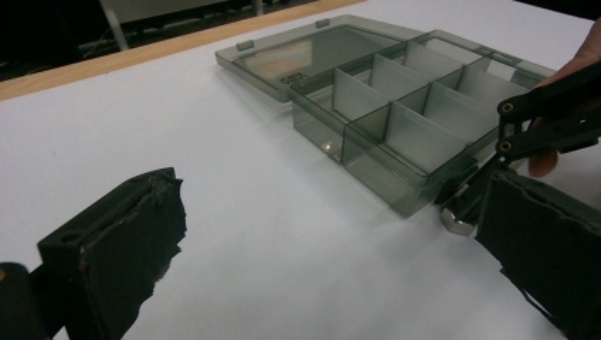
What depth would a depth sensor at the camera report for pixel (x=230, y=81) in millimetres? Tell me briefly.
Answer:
Pixel (x=230, y=81) sits about 327 millimetres away.
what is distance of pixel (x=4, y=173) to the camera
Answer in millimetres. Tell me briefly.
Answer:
Pixel (x=4, y=173) sits about 233 millimetres away.
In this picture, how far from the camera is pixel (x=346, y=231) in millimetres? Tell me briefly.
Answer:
197 millimetres.
